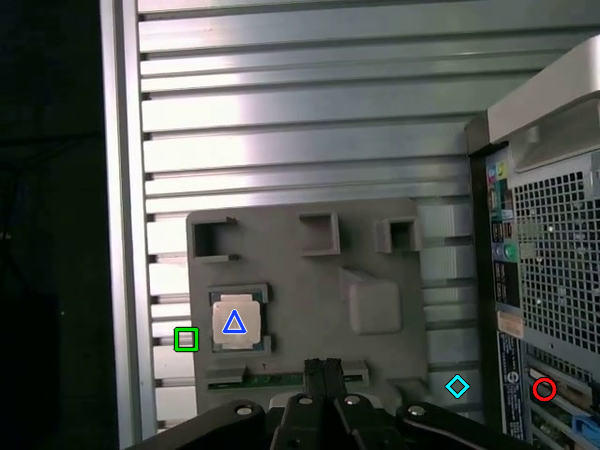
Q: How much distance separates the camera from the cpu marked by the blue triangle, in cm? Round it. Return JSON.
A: {"answer_cm": 33}
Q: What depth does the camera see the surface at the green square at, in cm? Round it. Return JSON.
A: {"answer_cm": 35}
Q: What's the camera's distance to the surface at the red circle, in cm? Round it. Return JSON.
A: {"answer_cm": 29}
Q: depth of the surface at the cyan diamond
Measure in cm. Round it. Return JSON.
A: {"answer_cm": 35}
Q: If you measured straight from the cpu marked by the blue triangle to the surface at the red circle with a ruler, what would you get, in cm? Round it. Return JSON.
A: {"answer_cm": 26}
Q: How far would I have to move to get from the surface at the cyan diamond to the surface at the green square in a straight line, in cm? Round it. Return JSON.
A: {"answer_cm": 26}
